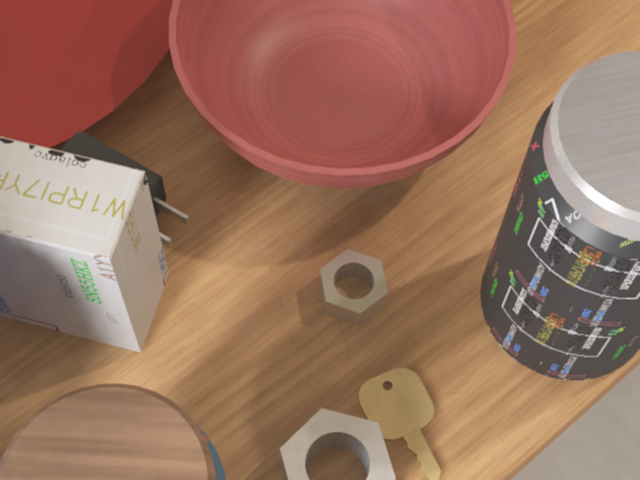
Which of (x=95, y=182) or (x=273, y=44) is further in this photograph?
(x=273, y=44)

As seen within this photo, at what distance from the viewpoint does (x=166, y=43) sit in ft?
1.64

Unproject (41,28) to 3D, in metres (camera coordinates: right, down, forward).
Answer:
(-0.131, -0.100, 0.519)

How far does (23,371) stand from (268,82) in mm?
170

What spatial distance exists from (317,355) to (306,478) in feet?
0.20

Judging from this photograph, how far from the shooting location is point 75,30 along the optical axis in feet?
1.70

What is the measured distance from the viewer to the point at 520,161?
49.6cm

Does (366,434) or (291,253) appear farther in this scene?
(291,253)

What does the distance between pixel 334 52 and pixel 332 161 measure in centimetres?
6.1

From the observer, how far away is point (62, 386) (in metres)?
0.44

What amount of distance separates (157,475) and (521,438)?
0.18 meters

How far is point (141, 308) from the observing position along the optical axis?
43.3 centimetres

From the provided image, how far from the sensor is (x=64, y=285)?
1.330 feet

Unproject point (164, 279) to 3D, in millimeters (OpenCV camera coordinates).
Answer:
(-65, 16, 460)

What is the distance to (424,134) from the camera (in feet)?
1.60

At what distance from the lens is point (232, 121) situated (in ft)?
1.58

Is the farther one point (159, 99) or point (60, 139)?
point (159, 99)
